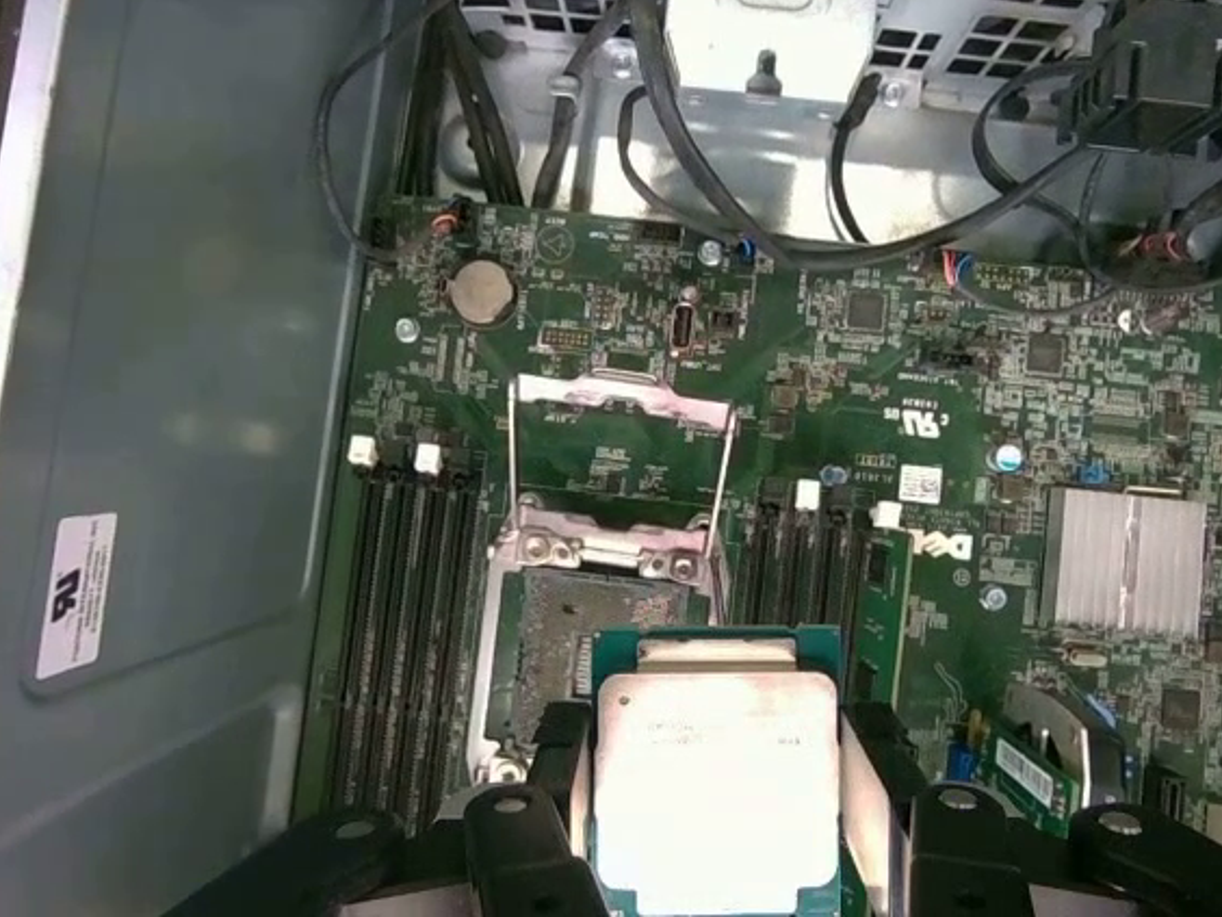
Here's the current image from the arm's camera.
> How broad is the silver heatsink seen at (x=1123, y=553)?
roughly 1.9 in
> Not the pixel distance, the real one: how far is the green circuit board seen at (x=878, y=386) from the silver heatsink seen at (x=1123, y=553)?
The distance is about 3.5 in.
